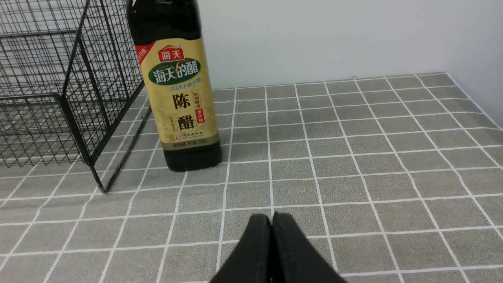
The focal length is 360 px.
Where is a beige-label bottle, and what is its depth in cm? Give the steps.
Pixel: (177, 90)
Opposite edges: (146, 87), (209, 76)
Size in the image = sqrt((209 - 146)^2 + (87 - 76)^2) = 64 px
True size: about 6.2 cm
Depth = focal length * true size / size in the image = 360 * 6.2 / 64 = 34.9 cm
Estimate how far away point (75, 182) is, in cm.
42.3
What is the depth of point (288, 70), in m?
0.58
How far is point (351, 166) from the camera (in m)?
0.40
